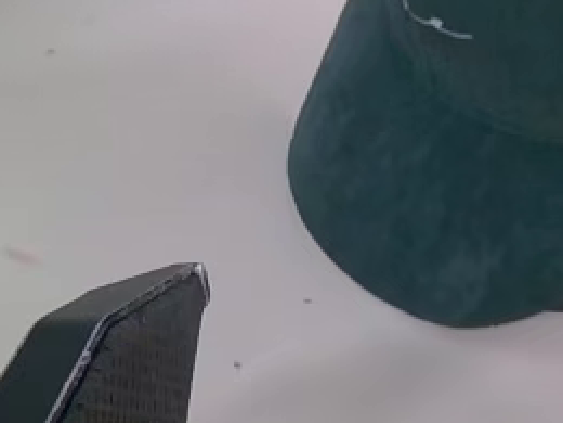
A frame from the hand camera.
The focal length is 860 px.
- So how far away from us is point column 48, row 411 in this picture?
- 6.8 centimetres
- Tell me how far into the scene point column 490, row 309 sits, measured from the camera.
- 30.3 centimetres
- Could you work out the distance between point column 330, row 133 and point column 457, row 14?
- 10.1 centimetres
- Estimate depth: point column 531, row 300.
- 30.1 centimetres
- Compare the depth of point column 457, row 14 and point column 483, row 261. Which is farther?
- point column 483, row 261
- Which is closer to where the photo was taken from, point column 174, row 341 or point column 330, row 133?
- point column 174, row 341
